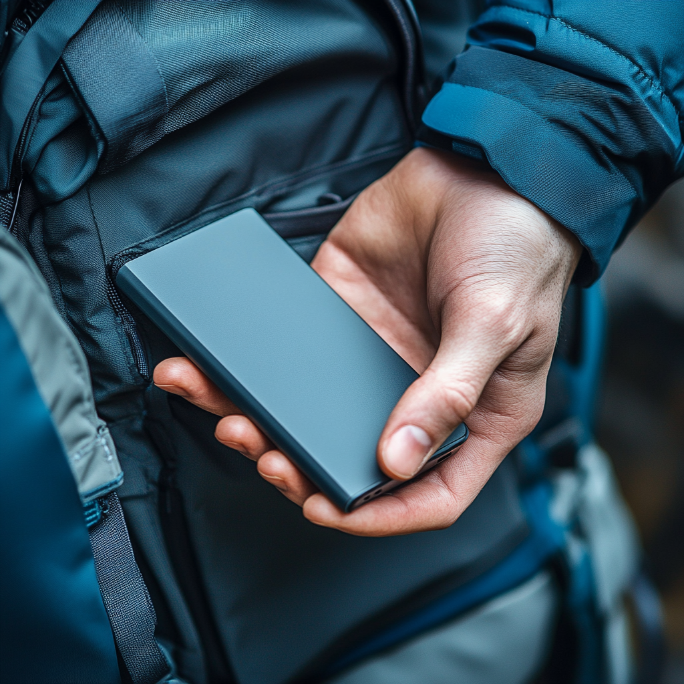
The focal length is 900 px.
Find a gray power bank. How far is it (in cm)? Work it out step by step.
Location: (280, 348)
Opposite edges: (174, 241), (425, 468)
Span in pixels = sqrt((425 - 174)^2 + (468 - 241)^2) = 338 px
Physical span: about 13.6 cm
Depth = focal length * physical span / span in pixels = 900 * 13.6 / 338 = 36.2 cm
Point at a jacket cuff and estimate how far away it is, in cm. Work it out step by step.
Location: (540, 167)
Opposite edges: (443, 87), (622, 232)
Span in pixels = sqrt((622 - 443)^2 + (232 - 87)^2) = 230 px
Physical span: about 9.7 cm
Depth = focal length * physical span / span in pixels = 900 * 9.7 / 230 = 38.0 cm
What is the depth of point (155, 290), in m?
0.353
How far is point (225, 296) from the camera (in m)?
0.367
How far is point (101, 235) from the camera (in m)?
0.354
